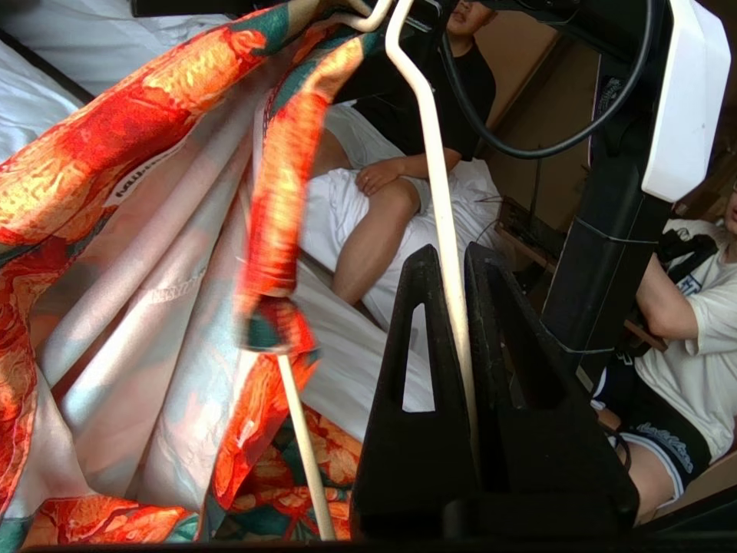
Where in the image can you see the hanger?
[447, 230]

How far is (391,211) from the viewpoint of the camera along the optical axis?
144.5 cm

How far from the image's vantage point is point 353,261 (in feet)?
4.676

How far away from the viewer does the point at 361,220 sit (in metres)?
1.474

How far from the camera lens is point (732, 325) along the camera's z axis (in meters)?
0.921

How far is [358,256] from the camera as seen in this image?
1.420 meters

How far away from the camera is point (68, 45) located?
70.40 inches

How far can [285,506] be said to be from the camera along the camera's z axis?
454 millimetres

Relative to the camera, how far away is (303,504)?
467 millimetres
